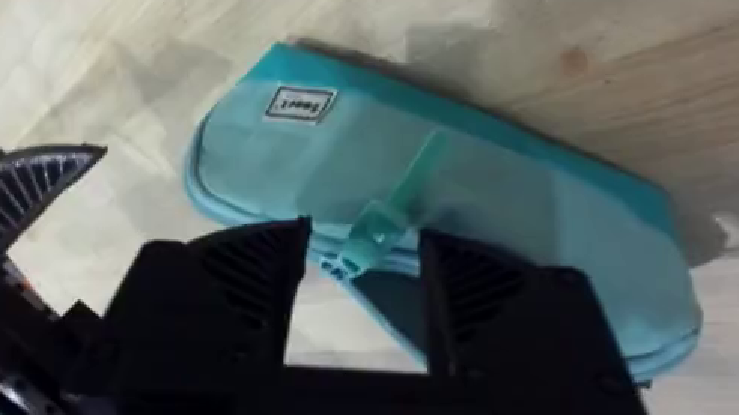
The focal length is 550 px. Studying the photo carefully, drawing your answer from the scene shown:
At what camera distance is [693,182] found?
0.228 metres

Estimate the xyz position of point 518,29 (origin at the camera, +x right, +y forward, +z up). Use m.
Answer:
(0.060, 0.224, 0.073)

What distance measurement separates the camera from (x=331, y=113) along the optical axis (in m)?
0.241

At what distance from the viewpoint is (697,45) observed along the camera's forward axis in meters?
0.198

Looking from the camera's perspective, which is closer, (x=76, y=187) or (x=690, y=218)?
(x=690, y=218)

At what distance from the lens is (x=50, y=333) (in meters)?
0.278

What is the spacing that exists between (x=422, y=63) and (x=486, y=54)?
3.1 cm

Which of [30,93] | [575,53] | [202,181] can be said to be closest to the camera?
[575,53]

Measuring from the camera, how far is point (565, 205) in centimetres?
21.8

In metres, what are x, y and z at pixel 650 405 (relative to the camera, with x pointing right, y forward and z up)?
(0.154, 0.311, -0.109)

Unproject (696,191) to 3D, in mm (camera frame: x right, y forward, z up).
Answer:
(133, 230, 7)

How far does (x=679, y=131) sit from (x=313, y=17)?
0.168 meters

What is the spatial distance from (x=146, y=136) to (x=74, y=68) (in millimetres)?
71

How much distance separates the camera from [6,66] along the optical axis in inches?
17.04

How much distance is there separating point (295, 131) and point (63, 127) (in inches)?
11.80

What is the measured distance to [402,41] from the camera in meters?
0.252

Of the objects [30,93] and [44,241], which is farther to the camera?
[44,241]

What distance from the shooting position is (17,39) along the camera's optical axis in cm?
40.4

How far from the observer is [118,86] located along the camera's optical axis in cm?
37.7

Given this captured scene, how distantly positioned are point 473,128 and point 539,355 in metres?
0.127

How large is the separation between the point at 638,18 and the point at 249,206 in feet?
0.549

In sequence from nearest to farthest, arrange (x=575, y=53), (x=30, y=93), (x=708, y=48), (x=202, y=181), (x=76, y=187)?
(x=708, y=48) < (x=575, y=53) < (x=202, y=181) < (x=30, y=93) < (x=76, y=187)

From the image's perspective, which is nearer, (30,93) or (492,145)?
(492,145)
